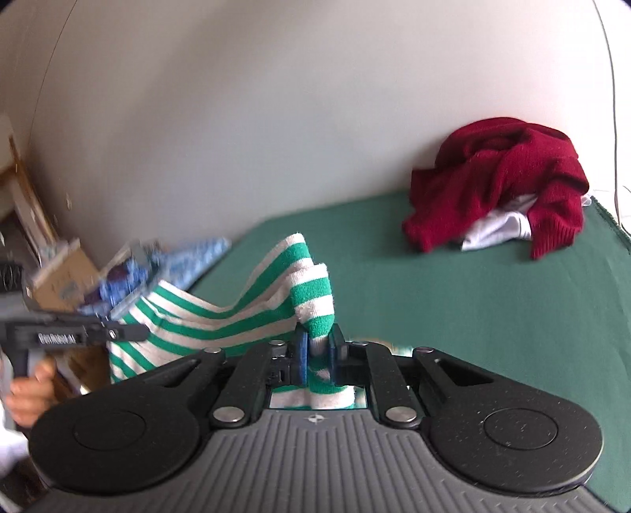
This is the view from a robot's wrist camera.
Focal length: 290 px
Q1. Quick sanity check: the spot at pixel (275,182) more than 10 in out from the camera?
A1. yep

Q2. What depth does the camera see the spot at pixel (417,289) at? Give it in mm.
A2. 323 mm

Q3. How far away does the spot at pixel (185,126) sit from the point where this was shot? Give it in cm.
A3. 68.7 cm

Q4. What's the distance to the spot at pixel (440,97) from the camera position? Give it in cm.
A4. 47.3 cm

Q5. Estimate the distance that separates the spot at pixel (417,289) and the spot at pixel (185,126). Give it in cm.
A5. 72.6 cm

